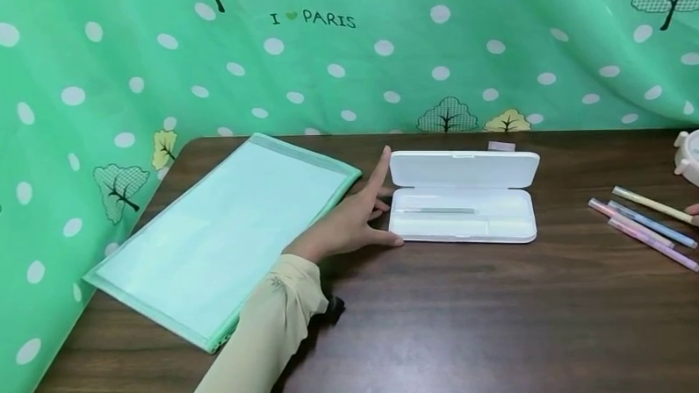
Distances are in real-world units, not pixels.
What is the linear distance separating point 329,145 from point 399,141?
4.99 inches

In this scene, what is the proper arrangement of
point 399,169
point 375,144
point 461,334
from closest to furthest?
point 461,334 → point 399,169 → point 375,144

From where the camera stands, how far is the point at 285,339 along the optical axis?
46.6cm

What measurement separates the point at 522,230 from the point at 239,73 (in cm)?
49.1

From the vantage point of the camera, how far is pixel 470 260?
53.9cm

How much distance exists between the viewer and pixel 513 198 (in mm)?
566

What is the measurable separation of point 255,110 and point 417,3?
345 millimetres

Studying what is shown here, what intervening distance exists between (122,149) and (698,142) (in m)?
0.882

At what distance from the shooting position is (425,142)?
0.727 m

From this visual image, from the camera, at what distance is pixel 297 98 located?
66.8cm

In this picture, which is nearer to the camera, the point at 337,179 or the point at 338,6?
the point at 338,6

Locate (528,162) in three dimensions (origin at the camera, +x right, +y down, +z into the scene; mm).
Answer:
(247, -50, 536)

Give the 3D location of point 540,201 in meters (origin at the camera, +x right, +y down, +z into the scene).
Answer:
(0.275, 0.009, 0.563)

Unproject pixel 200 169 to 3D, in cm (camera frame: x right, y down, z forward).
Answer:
(-24.3, -5.3, 72.9)

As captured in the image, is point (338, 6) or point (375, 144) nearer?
point (338, 6)

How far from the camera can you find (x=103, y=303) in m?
0.603

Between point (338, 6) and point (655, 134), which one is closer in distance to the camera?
point (338, 6)

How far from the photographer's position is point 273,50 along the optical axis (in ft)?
1.925

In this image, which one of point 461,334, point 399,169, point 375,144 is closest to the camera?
point 461,334

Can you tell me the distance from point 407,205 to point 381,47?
25.3 cm

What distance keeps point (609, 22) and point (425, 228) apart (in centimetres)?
37.9

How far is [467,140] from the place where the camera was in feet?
2.335

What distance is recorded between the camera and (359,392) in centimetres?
47.1
